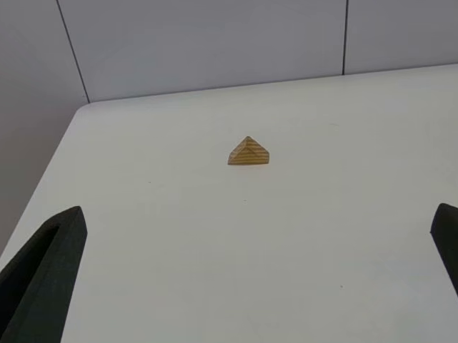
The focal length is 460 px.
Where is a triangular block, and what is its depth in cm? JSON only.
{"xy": [249, 152], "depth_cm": 54.0}
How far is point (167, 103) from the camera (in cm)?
68.1
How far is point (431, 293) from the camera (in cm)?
37.3
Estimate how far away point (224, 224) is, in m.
0.46
